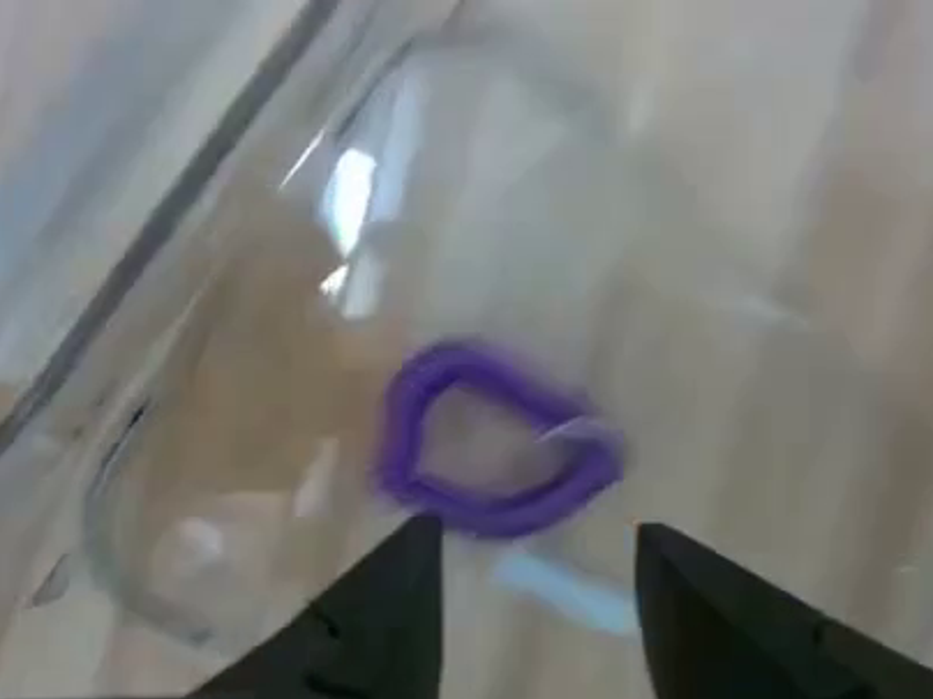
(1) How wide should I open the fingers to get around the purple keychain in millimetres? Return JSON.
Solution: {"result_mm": 38}
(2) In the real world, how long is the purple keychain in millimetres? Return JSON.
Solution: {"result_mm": 55}
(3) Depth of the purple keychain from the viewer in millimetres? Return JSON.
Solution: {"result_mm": 165}
